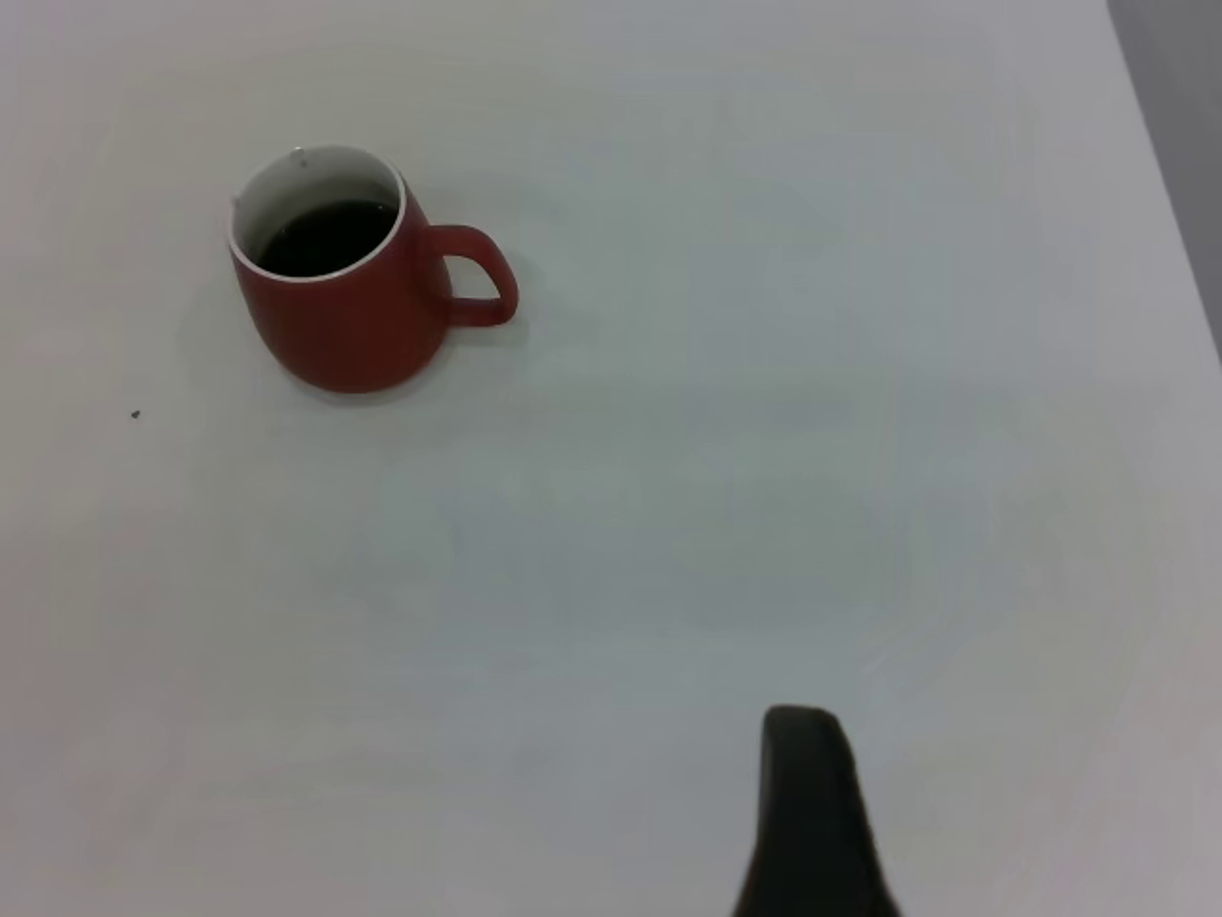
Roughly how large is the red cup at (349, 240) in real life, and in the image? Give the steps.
True size: about 11.9 cm
Endpoints: (298, 150), (421, 365)
Apparent size = sqrt((421 - 298)^2 + (365 - 150)^2) = 248 px
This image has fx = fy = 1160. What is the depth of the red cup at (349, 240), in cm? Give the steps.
Distance = focal length * true size / apparent size = 1160 * 11.9 / 248 = 55.7 cm
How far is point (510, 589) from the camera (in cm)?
52.8
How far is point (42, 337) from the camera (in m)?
0.604
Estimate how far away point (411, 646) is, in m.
0.517
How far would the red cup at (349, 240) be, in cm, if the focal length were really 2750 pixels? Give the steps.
Distance = focal length * true size / apparent size = 2750 * 11.9 / 248 = 132.0 cm
